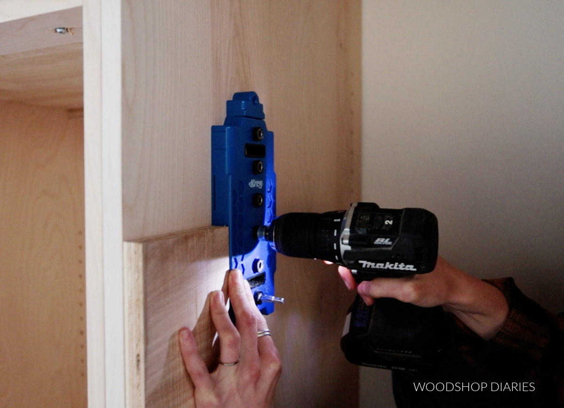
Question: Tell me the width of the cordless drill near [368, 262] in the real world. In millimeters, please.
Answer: ~133 millimeters

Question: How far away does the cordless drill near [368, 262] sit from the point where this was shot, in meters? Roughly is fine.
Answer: ~0.54 meters

